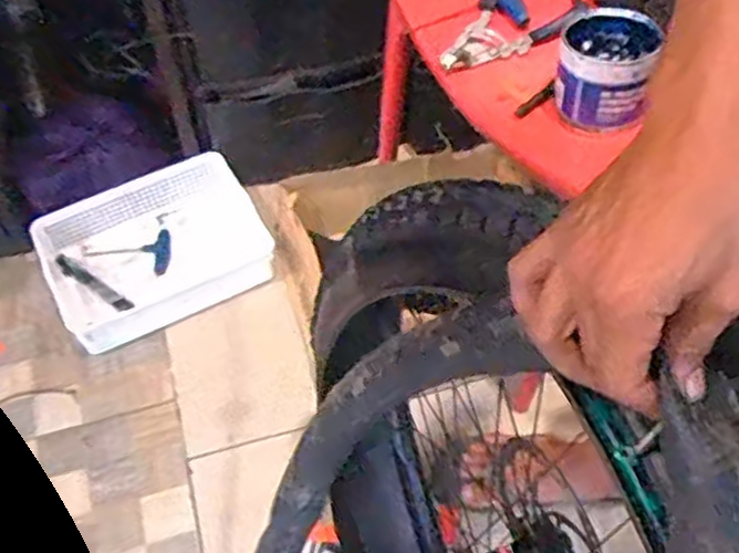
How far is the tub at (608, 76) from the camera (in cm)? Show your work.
Endpoints: (608, 7), (608, 130)
Actual span: about 13.1 cm
Apparent span = 130 - 7 = 123 px
Focal length: about 770 px
Distance from the camera = focal length * actual span / apparent span = 770 * 13.1 / 123 = 82.0 cm
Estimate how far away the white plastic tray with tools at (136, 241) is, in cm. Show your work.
Endpoints: (50, 293), (254, 206)
Actual span: about 35.7 cm
Apparent span = sqrt((254 - 50)^2 + (293 - 206)^2) = 222 px
Distance from the camera = focal length * actual span / apparent span = 770 * 35.7 / 222 = 123.8 cm
